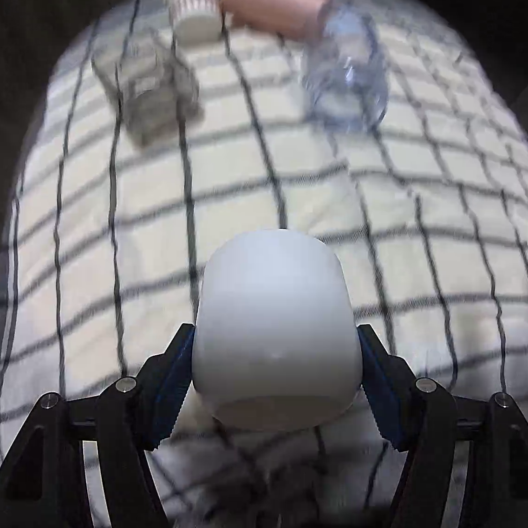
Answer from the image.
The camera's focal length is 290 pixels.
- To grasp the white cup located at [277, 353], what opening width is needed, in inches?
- approximately 2.2 in
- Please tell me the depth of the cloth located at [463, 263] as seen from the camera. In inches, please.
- approximately 7.5 in
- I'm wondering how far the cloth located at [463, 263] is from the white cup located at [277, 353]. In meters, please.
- approximately 0.183 m
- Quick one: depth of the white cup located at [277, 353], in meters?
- approximately 0.082 m
